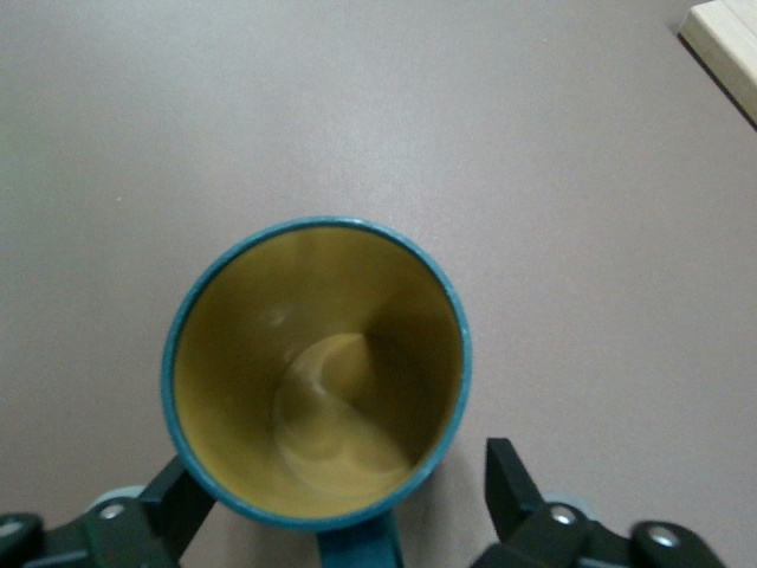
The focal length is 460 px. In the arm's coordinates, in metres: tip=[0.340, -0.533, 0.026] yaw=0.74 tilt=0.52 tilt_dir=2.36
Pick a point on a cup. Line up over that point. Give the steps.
Cup: pixel (316, 372)
Going straight down, the gripper lands at: (360, 467)
Error right in the picture: about -0.020 m
Error up in the picture: about 0.042 m
Picture right, in the arm's axes = (cos(yaw), sin(yaw)) = (cos(0.74), sin(0.74)) = (0.738, 0.674)
Picture up, in the arm's axes = (-sin(yaw), cos(yaw)) = (-0.674, 0.738)
Move = error right * picture right + error up * picture up = -0.020 * (0.738, 0.674) + 0.042 * (-0.674, 0.738) = (-0.043, 0.018) m
New position = tip + move = (0.340, -0.533) + (-0.043, 0.018) = (0.297, -0.515) m
Length of the move = sqrt((-0.043)^2 + 0.018^2) = 0.047 m
Lined up before the move (within 0.02 m)? 0.047 >= 0.02, so no
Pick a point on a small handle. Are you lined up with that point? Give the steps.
Small handle: pixel (367, 544)
Going straight down, the gripper lands at: (360, 467)
Error right in the picture: about 0.008 m
Error up in the picture: about -0.022 m
Picture right, in the arm's axes = (cos(yaw), sin(yaw)) = (cos(0.74), sin(0.74)) = (0.738, 0.674)
Picture up, in the arm's axes = (-sin(yaw), cos(yaw)) = (-0.674, 0.738)
Move = error right * picture right + error up * picture up = 0.008 * (0.738, 0.674) + (-0.022) * (-0.674, 0.738) = (0.021, -0.011) m
New position = tip + move = (0.340, -0.533) + (0.021, -0.011) = (0.361, -0.544) m
Length of the move = sqrt(0.021^2 + (-0.011)^2) = 0.024 m
Lined up (within 0.02 m)? 0.024 >= 0.02, so no
